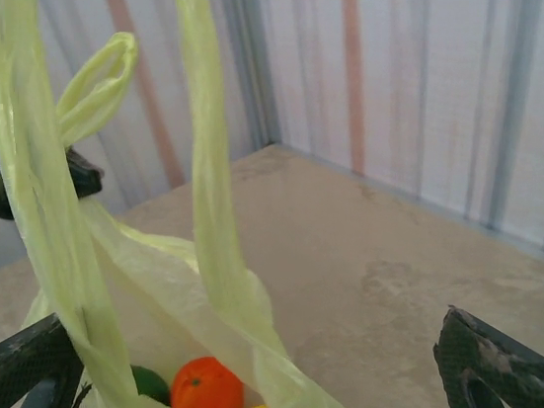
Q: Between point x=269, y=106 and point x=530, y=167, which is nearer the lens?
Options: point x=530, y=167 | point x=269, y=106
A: point x=530, y=167
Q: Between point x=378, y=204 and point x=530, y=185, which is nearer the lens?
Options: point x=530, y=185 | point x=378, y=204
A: point x=530, y=185
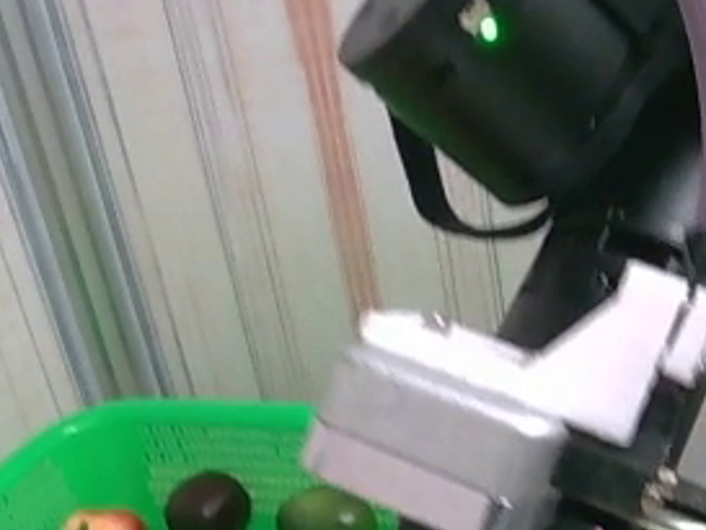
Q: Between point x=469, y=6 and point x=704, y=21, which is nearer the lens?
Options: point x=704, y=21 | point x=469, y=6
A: point x=704, y=21
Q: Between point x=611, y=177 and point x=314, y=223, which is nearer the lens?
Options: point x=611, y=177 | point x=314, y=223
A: point x=611, y=177
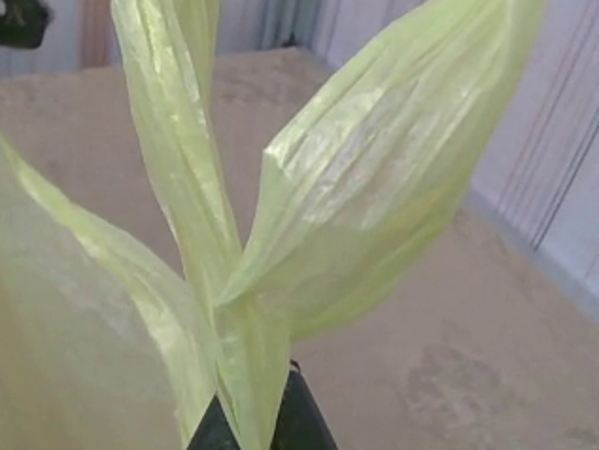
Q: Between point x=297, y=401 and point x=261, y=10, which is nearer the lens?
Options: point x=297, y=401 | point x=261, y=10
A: point x=297, y=401
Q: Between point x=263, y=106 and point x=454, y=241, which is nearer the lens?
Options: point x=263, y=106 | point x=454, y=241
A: point x=454, y=241
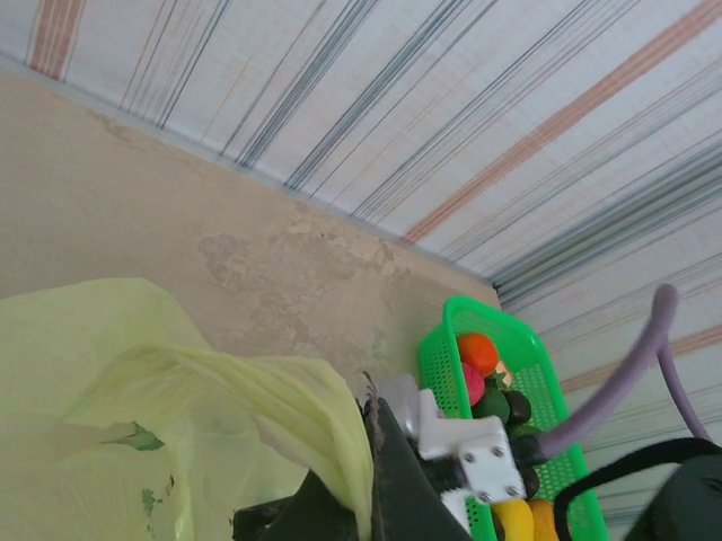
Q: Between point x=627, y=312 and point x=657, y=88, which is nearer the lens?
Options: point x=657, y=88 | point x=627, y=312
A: point x=657, y=88
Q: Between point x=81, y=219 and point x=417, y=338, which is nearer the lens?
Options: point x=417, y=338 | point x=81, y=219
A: point x=81, y=219
